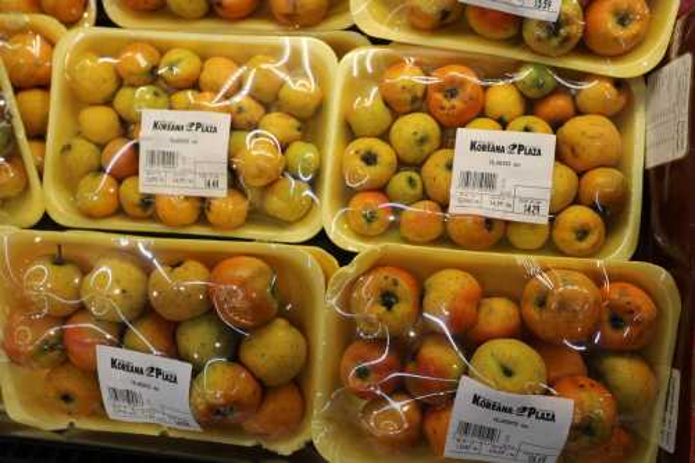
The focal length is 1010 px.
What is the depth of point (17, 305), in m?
0.636
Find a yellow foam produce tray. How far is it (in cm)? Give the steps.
Pixel: (487, 66)
Endpoints: (331, 124), (640, 180)
Size in pixels = √((640 − 331)² + (180 − 124)²) = 314 px
Actual size ≈ 19.9 cm
Distance from the camera = focal length × actual size ÷ size in pixels = 1010 × 19.9 ÷ 314 = 64.0 cm
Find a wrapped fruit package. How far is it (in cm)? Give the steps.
Pixel: (496, 351)
Endpoints: (324, 359), (672, 348)
Size in pixels = √((672 − 324)² + (359 − 348)²) = 348 px
Actual size ≈ 19.7 cm
Distance from the camera = focal length × actual size ÷ size in pixels = 1010 × 19.7 ÷ 348 = 57.2 cm
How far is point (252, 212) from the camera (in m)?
0.660
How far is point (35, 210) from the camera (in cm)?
66.9
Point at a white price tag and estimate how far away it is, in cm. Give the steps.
Pixel: (506, 426)
Endpoints: (449, 423), (569, 428)
Size in pixels = √((569 − 449)² + (428 − 423)²) = 120 px
Actual size ≈ 6.5 cm
Distance from the camera = focal length × actual size ÷ size in pixels = 1010 × 6.5 ÷ 120 = 54.7 cm
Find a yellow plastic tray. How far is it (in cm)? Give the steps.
Pixel: (494, 281)
Endpoints: (321, 364), (680, 303)
Size in pixels = √((680 − 321)² + (364 − 303)²) = 364 px
Actual size ≈ 21.4 cm
Distance from the camera = focal length × actual size ÷ size in pixels = 1010 × 21.4 ÷ 364 = 59.4 cm
